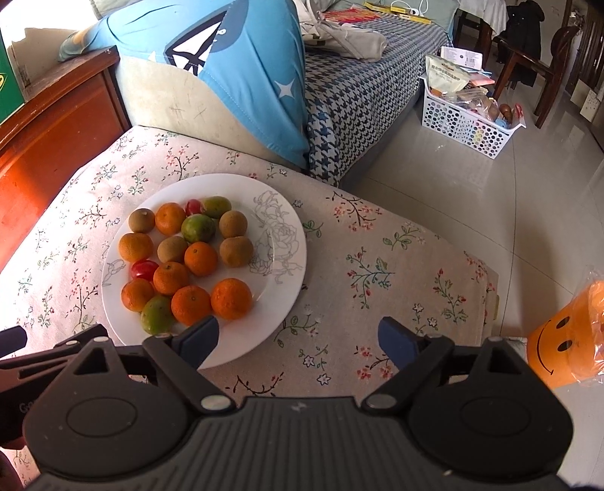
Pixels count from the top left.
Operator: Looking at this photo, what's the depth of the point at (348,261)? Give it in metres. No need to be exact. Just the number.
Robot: 0.25
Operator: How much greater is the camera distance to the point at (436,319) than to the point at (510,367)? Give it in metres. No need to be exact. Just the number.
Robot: 0.16
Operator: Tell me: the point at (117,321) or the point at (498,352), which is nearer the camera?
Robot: point at (498,352)
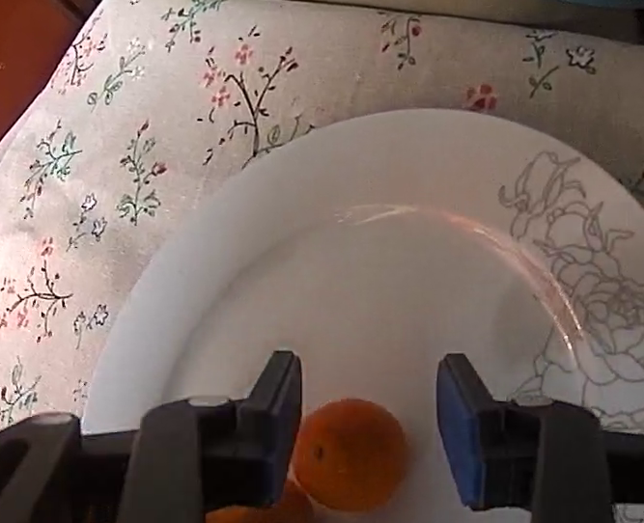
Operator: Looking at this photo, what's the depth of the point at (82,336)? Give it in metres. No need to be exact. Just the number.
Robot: 0.29
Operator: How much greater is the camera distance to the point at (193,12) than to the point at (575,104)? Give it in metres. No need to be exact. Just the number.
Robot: 0.13
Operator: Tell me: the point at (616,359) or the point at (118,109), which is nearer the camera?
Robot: point at (616,359)
